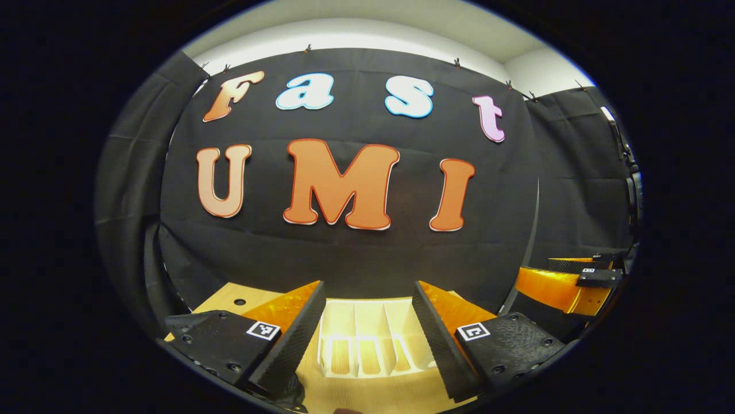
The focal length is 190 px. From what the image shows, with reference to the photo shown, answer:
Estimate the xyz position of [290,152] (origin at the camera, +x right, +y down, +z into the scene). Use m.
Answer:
(-0.261, -0.231, 0.565)

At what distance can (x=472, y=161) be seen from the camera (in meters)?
0.647

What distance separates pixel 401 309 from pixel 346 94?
85.5 cm

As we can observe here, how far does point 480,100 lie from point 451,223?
676 millimetres

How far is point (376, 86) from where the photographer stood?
574 mm

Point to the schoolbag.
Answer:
(286,396)

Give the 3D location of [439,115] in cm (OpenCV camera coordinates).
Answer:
(28.8, -42.8, 59.6)

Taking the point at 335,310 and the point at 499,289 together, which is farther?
the point at 499,289

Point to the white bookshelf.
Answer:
[367,344]

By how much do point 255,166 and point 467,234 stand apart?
89.3cm

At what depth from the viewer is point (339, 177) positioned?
0.598 metres

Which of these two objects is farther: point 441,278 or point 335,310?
point 441,278

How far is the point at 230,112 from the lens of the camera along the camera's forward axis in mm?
516

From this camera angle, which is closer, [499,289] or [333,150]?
[333,150]

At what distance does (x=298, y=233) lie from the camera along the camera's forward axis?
624mm

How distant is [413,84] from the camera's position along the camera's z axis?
0.575 meters

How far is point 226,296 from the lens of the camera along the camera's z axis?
0.561 meters

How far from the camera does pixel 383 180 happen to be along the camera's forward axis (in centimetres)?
61.8

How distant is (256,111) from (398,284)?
0.979 m
